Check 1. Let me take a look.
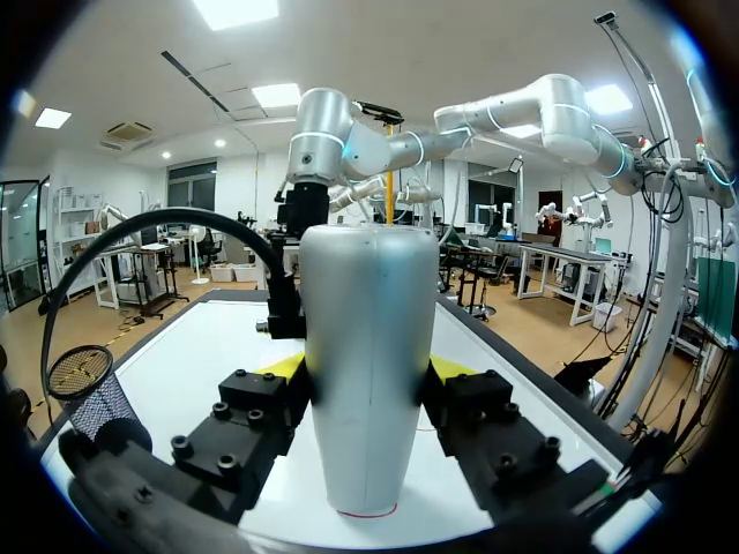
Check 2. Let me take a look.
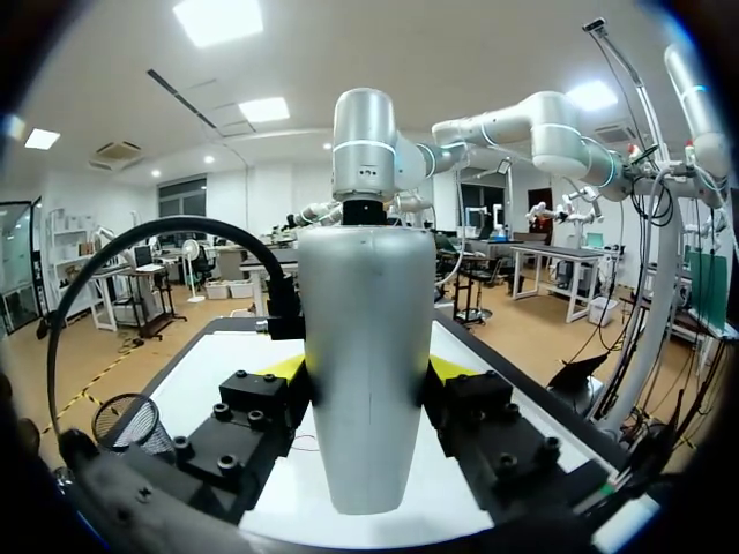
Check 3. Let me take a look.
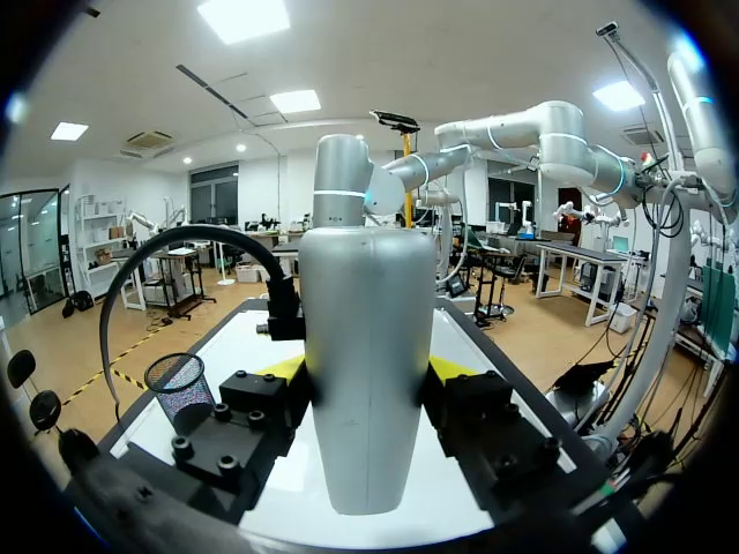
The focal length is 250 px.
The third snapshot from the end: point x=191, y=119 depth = 8.0 feet
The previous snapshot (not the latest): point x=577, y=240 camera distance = 8.6 feet
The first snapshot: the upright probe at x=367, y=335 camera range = 0.3 feet
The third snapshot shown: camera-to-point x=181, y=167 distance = 14.1 feet
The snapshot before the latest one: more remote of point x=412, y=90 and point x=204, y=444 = point x=412, y=90
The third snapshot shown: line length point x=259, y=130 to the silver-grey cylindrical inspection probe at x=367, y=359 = 14.4 feet
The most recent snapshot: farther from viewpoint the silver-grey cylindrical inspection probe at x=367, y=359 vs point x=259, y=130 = point x=259, y=130
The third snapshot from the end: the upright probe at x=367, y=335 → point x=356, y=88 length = 10.8 feet
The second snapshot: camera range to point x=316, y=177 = 15.9 feet
